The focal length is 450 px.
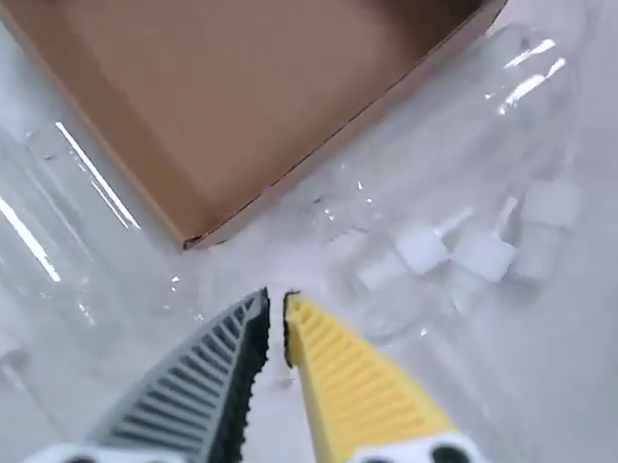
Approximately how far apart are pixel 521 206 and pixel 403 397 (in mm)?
140

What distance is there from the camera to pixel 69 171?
22.7 centimetres

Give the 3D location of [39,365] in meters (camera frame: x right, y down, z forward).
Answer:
(-0.138, 0.069, 0.232)

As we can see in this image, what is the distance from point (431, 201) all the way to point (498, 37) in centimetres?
7.6

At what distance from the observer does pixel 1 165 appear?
23.2 centimetres

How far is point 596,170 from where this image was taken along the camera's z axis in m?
0.198

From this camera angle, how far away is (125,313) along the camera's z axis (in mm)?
226

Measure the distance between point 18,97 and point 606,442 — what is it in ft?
1.059

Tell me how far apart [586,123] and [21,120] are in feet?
0.878

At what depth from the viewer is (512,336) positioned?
0.203 metres

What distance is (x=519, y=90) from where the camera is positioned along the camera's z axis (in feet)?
0.659

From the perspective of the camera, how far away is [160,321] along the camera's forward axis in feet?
0.735

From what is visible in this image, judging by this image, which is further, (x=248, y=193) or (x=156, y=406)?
(x=248, y=193)

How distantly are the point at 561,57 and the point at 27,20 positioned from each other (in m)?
0.226

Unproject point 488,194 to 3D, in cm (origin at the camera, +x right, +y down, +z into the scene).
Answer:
(8.0, -1.7, 20.3)

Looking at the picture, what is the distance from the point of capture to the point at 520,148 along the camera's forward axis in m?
0.202

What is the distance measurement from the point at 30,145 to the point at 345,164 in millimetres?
159

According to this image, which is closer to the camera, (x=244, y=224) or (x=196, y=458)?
(x=196, y=458)

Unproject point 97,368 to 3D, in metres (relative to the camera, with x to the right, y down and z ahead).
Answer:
(-0.107, 0.069, 0.228)

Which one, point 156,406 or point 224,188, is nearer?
point 156,406

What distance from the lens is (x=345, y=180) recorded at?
8.24 inches
